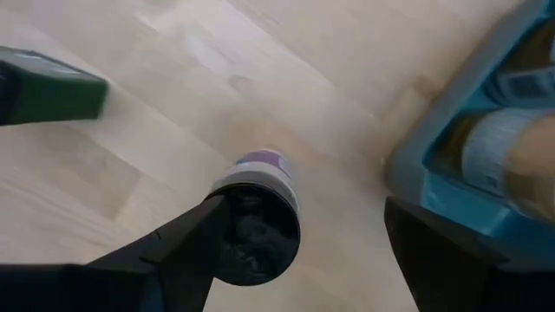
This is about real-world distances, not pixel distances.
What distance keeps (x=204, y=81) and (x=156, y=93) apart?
0.036m

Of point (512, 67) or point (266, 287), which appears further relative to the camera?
point (266, 287)

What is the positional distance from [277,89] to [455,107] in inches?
4.66

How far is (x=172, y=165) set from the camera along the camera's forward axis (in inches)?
8.40

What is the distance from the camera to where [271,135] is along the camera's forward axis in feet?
0.704

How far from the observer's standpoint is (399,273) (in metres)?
0.245

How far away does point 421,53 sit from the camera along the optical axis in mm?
210

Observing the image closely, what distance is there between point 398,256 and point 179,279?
7.1cm

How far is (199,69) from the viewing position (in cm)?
20.1

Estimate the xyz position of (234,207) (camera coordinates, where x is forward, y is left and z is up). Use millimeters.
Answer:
(110, 18, -20)

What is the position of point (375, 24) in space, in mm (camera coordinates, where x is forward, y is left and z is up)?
(204, -70, 97)

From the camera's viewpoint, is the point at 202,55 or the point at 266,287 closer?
the point at 202,55

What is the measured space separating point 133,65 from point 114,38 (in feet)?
0.069

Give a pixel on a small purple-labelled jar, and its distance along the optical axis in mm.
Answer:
[258, 216], 111 mm

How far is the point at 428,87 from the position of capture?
0.707 ft

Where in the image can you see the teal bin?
(451, 187)

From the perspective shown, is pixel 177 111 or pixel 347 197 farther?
pixel 347 197

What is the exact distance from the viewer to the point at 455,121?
184mm

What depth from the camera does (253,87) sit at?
207mm
